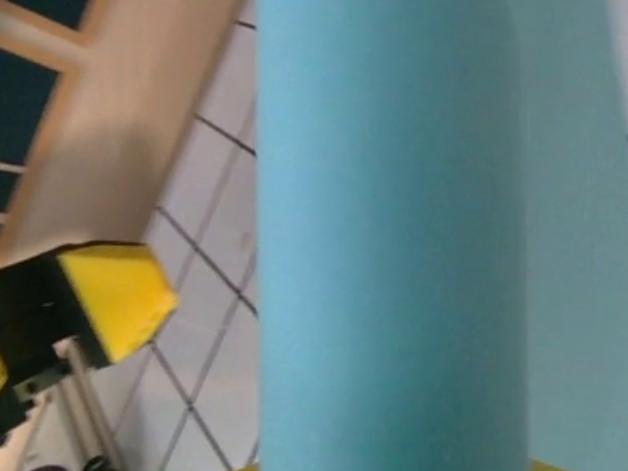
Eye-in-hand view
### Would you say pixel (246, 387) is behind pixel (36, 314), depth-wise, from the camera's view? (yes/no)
Yes

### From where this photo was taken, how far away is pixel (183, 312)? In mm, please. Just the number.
596

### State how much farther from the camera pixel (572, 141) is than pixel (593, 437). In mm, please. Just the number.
44

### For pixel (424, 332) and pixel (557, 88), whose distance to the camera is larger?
pixel (557, 88)

